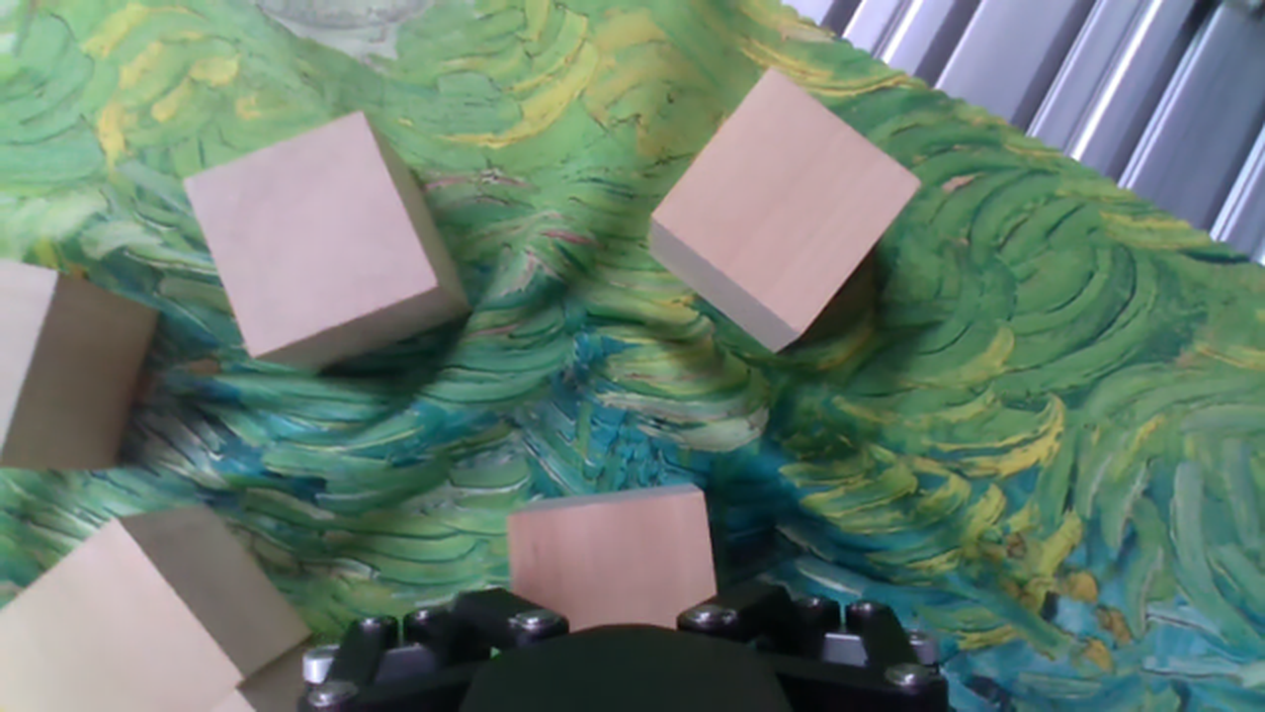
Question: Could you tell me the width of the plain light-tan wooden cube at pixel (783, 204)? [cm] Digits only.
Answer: 5.8

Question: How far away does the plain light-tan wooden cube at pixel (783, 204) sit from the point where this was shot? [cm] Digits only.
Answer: 27.2

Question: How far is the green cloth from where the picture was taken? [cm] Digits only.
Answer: 32.0

